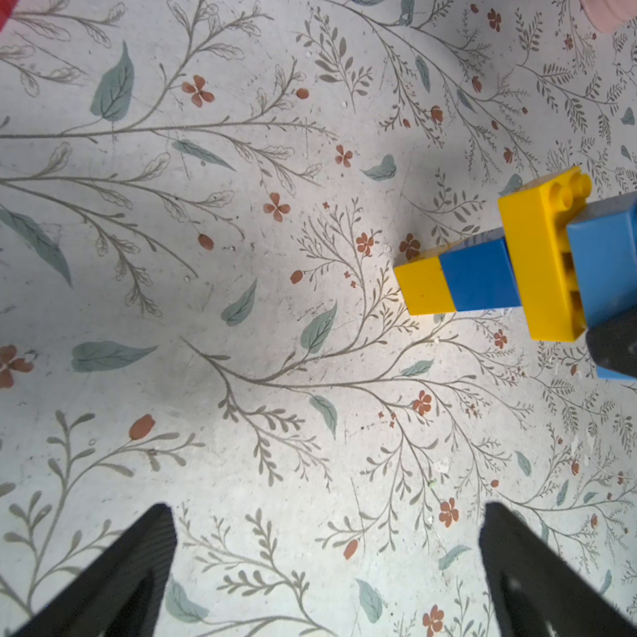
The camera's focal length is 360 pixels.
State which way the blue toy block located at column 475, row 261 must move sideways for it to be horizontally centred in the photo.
left

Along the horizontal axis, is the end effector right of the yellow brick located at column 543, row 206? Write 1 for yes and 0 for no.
0

